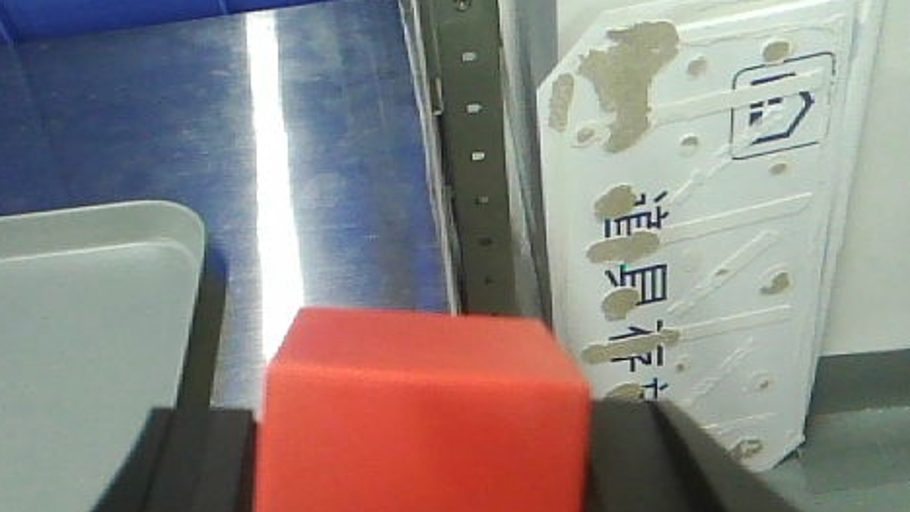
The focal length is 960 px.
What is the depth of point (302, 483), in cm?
9.3
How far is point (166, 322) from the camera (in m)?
0.39
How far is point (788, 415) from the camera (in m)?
1.18
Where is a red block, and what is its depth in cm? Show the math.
Pixel: (424, 435)
Endpoints: (255, 490), (579, 511)
Size in the image = √((579 − 255)² + (511 − 490)²) = 325 px
Actual size ≈ 3.2 cm
Distance from the camera = focal length × actual size / size in the image = 960 × 3.2 / 325 = 9.5 cm
